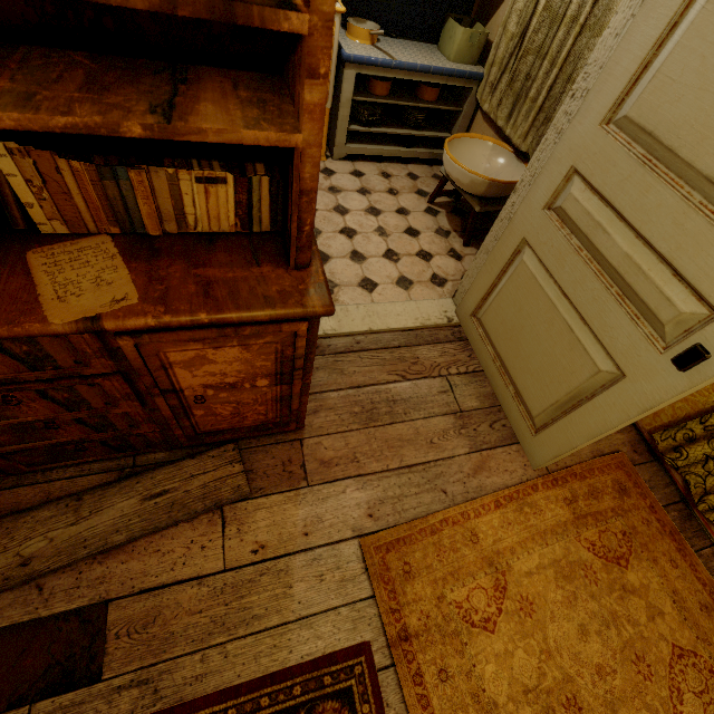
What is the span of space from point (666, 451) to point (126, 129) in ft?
8.73

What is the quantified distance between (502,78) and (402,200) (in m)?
1.17

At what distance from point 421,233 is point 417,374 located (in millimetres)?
1398

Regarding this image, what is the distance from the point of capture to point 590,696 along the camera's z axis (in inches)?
55.7

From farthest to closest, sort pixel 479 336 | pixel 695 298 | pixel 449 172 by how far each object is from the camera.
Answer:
pixel 449 172 > pixel 479 336 > pixel 695 298

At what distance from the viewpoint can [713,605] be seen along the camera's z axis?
66.9 inches

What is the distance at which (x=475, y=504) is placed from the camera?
5.77ft

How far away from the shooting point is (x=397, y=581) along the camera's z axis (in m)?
1.51

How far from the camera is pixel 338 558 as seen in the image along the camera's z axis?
1537 mm

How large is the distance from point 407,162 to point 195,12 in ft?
11.2

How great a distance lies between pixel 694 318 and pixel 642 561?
1.31 metres

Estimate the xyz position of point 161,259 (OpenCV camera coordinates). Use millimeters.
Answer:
(-568, -283, 1036)

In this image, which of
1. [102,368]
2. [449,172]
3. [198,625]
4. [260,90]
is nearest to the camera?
[260,90]

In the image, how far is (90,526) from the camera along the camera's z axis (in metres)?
1.40

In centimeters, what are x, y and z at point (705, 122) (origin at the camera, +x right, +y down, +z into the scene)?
(105, -71, 108)

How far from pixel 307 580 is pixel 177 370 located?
39.5 inches

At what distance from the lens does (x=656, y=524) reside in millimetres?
1876

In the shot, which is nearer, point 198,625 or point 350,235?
point 198,625

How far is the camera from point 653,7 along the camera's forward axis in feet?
3.85

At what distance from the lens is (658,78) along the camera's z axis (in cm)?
118

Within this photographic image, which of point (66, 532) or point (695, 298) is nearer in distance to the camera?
point (695, 298)

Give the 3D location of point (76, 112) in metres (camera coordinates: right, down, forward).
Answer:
(-0.53, -0.47, 0.68)

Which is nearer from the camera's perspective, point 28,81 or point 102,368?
point 28,81
